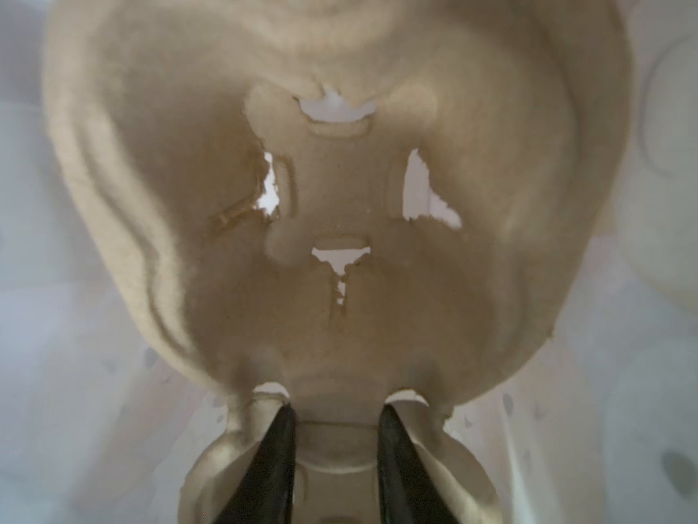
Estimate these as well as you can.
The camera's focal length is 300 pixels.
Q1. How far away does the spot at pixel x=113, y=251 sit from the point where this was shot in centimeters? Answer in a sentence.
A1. From the viewpoint of this photo, the spot at pixel x=113, y=251 is 6.7 centimeters away.

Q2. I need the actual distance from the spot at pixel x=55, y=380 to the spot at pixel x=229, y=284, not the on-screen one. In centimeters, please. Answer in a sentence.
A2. The spot at pixel x=229, y=284 lies at a distance from the spot at pixel x=55, y=380 of about 20.4 centimeters.

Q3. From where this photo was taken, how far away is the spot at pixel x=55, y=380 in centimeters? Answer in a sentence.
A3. By my estimate, the spot at pixel x=55, y=380 is 19.7 centimeters from the camera.

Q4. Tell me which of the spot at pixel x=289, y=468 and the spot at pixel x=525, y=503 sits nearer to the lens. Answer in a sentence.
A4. Comparing the spot at pixel x=289, y=468 and the spot at pixel x=525, y=503, the smaller distance from the camera belongs to the spot at pixel x=289, y=468.

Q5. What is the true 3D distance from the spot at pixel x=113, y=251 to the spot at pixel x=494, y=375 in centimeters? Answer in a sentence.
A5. As the crow flies, the spot at pixel x=113, y=251 to the spot at pixel x=494, y=375 is 10.5 centimeters.

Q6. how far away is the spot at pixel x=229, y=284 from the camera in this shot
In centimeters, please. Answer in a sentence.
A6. The estimated depth of the spot at pixel x=229, y=284 from the camera is 9.6 centimeters.

